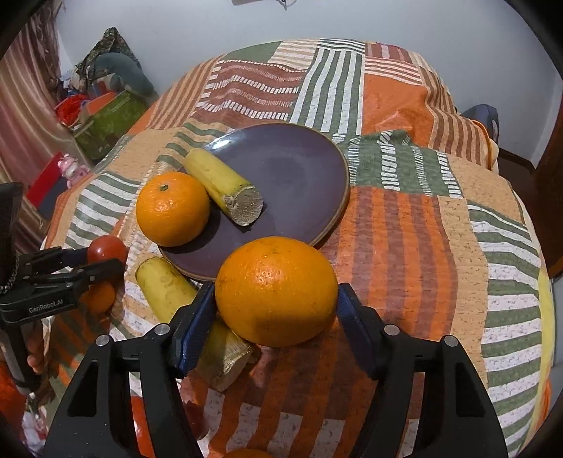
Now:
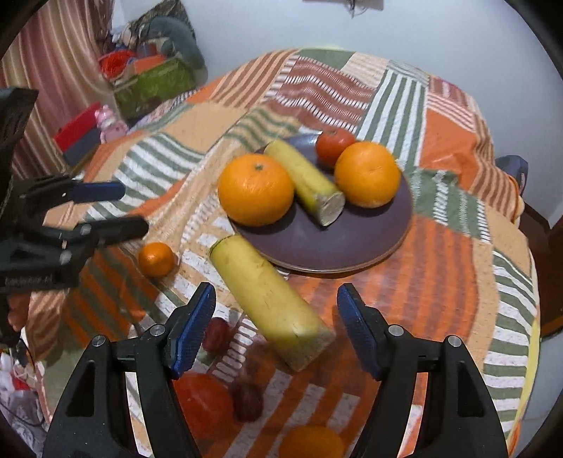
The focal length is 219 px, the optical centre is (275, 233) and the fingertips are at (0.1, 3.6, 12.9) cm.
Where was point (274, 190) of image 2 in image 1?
[180, 206]
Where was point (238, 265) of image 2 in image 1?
[151, 287]
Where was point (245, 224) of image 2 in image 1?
[167, 245]
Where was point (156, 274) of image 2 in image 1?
[100, 310]
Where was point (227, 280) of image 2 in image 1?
[150, 303]
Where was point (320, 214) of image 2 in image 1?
[232, 215]
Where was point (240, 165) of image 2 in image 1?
[149, 189]
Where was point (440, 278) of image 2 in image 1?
[398, 255]
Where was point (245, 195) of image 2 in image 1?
[155, 217]
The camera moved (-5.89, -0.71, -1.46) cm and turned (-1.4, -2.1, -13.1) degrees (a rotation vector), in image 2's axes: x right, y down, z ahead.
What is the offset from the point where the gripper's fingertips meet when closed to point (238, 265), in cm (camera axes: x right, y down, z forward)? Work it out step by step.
In image 1: (151, 287)
Lens distortion: too large to triangulate
Depth by eye ≈ 14.4 cm
Right of the camera = (x - centre x) × depth / focal length = (238 - 275) × 14.4 / 219 = -2.4 cm
Down from the camera = (y - centre y) × depth / focal length = (265 - 233) × 14.4 / 219 = 2.1 cm
From the fingertips = (right, down, depth) - fingertips = (-2.4, 2.1, 14.4) - (0.1, 3.6, 12.9) = (-2.5, -1.5, 1.5) cm
Between the fingers? no
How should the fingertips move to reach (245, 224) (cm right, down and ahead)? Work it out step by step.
In image 1: (167, 245)
Lens distortion: too large to triangulate
Depth by eye ≈ 18.7 cm
Right of the camera = (x - centre x) × depth / focal length = (245 - 275) × 18.7 / 219 = -2.6 cm
Down from the camera = (y - centre y) × depth / focal length = (224 - 233) × 18.7 / 219 = -0.8 cm
From the fingertips = (right, down, depth) - fingertips = (-2.6, -0.8, 18.7) - (0.1, 3.6, 12.9) = (-2.7, -4.4, 5.8) cm
Between the fingers? no
